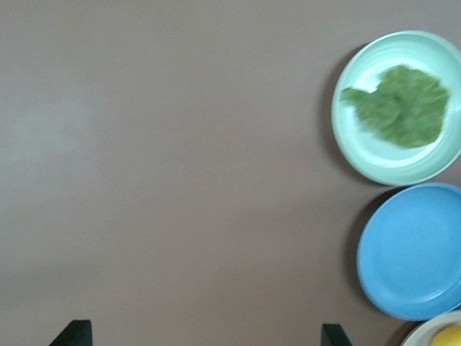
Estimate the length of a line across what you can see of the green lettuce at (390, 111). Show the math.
Actual size ≈ 9.9 cm
Edges: (379, 135), (412, 69)
Size in pixels = √((412 - 379)² + (135 - 69)²) = 74 px
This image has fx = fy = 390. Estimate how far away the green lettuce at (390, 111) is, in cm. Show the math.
Distance from the camera = focal length × actual size / size in pixels = 390 × 9.9 / 74 = 52.2 cm
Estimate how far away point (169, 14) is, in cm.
48.8
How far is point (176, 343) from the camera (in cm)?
54.9
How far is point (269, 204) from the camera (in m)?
0.54
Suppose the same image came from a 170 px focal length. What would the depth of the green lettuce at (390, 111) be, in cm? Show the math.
Distance from the camera = focal length × actual size / size in pixels = 170 × 9.9 / 74 = 22.7 cm
